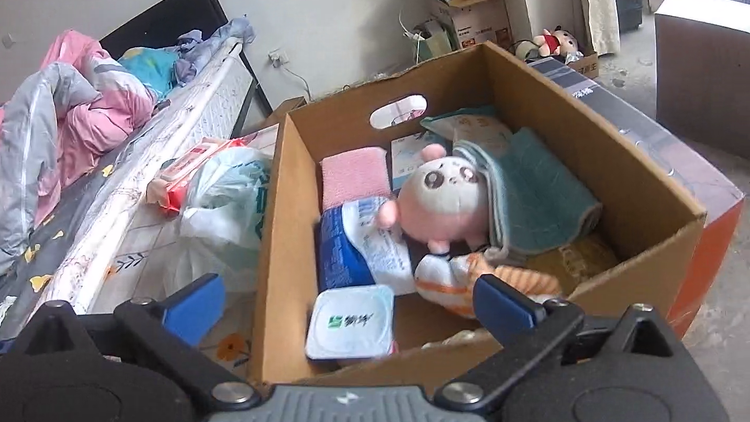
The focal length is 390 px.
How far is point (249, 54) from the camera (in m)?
2.011
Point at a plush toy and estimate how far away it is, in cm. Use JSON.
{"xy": [439, 206], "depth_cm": 33.9}
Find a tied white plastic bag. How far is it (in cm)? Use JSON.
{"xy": [224, 208], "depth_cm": 40.2}
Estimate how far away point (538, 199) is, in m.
0.354
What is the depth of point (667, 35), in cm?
79.9
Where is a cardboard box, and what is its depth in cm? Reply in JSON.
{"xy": [651, 220], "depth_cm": 21.8}
